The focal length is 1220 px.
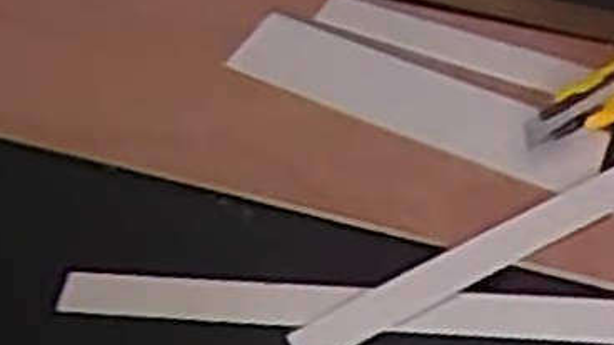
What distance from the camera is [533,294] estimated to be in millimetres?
620

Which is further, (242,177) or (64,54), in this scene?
(64,54)

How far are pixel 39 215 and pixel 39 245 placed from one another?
1.8 cm

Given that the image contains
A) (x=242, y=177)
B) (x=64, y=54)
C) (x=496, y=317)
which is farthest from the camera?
(x=64, y=54)

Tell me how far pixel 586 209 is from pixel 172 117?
24.3 cm

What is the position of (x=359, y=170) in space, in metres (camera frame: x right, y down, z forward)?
(0.030, -0.001, 0.686)

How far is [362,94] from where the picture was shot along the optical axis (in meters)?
0.72

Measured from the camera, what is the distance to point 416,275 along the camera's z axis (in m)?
0.64

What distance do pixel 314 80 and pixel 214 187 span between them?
0.304ft

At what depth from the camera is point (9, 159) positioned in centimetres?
74.9

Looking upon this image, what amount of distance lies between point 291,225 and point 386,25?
0.16 metres

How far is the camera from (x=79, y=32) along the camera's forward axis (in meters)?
0.77

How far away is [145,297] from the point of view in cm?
65.1

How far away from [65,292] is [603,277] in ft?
0.93

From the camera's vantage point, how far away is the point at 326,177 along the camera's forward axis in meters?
0.69

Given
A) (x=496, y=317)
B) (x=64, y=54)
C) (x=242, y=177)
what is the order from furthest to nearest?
(x=64, y=54) → (x=242, y=177) → (x=496, y=317)

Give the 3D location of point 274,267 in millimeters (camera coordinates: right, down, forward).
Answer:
(-17, 51, 654)

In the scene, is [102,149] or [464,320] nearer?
[464,320]

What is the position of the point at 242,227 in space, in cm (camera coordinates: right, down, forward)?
(-3.5, 3.0, 68.1)

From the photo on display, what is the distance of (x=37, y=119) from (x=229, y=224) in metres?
0.14

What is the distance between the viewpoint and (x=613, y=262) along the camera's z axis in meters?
0.62

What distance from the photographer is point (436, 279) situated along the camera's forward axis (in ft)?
2.09

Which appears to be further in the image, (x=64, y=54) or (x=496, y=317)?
(x=64, y=54)
